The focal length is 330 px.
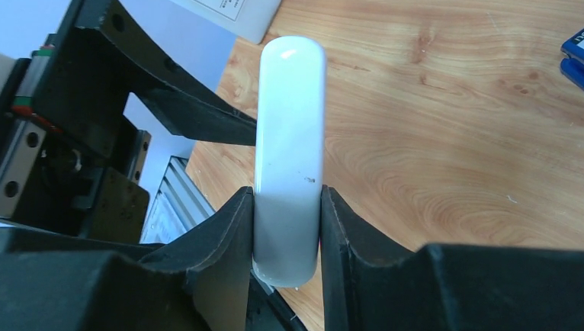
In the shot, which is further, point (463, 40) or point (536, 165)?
point (463, 40)

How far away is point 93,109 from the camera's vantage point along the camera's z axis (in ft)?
0.483

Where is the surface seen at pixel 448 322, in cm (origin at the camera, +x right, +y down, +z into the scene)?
(1.6, 1.6, 3.5)

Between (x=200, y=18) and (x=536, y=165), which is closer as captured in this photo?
(x=536, y=165)

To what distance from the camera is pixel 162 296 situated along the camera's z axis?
4.7cm

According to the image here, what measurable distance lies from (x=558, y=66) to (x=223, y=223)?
0.786ft

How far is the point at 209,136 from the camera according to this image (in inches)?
8.35

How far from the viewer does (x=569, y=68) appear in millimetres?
203

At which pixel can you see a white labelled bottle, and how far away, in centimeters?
(216, 0), 39.7 centimeters

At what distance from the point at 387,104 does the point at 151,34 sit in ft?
1.288

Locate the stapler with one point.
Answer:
(291, 130)

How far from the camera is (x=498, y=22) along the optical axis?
0.800 feet

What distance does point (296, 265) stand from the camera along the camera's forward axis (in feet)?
0.438

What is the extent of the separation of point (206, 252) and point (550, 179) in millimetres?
224

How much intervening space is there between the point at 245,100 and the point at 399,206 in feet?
0.920

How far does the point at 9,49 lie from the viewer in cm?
41.3

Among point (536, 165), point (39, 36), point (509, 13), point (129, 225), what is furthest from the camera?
point (39, 36)

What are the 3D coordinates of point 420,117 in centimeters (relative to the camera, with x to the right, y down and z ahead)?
(10.8, -4.1, 27.7)

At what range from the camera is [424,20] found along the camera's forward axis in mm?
288
